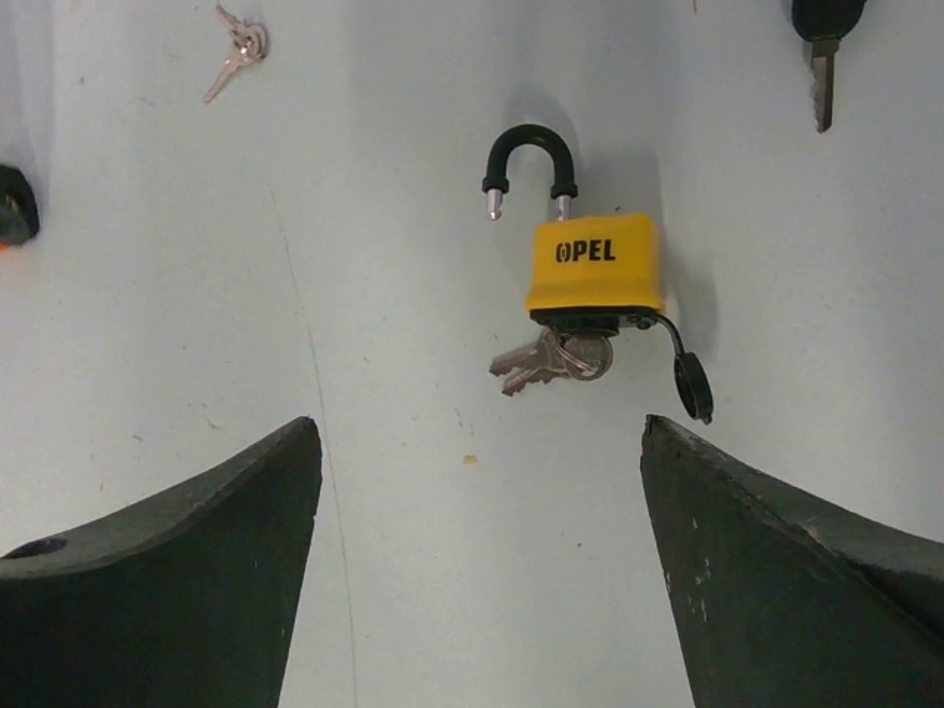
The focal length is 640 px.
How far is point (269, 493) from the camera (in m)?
0.11
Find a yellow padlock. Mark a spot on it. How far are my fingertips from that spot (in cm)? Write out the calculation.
Where the fingertips would meet: at (480, 429), depth ≈ 14.9 cm
Yellow padlock: at (593, 295), depth ≈ 21.8 cm
Forward = object depth − fingertip depth = 21.8 − 14.9 = 6.9 cm
Right of the fingertips ≈ 3.8 cm
Down from the fingertips ≈ -3.8 cm
Total distance = √(forward² + right² + down²) = √(6.9² + 3.8² + (-3.8)²) = 8.7 cm
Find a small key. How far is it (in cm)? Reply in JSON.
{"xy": [819, 33], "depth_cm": 21.5}
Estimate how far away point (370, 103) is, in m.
0.29
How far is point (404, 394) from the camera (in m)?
0.28
